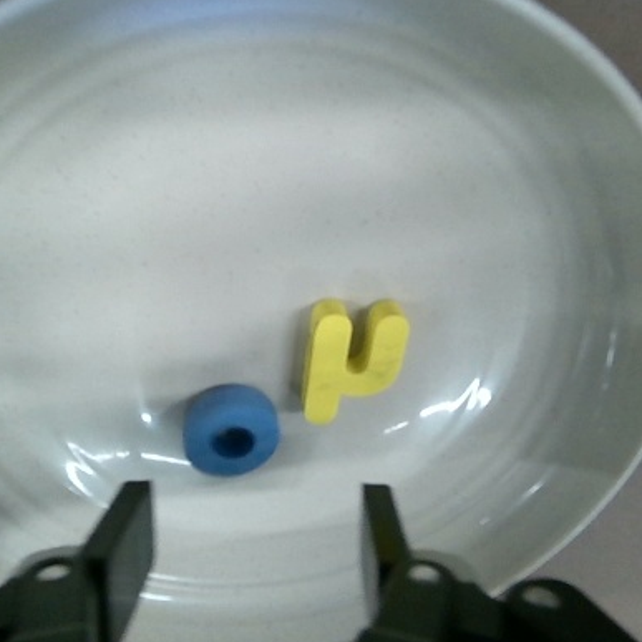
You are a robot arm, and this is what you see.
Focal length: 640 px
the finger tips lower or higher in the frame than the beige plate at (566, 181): Lower.
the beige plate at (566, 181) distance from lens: 14.4 cm.
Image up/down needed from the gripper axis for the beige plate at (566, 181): Up.
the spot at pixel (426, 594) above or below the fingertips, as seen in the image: Below.
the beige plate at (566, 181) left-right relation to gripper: Right.
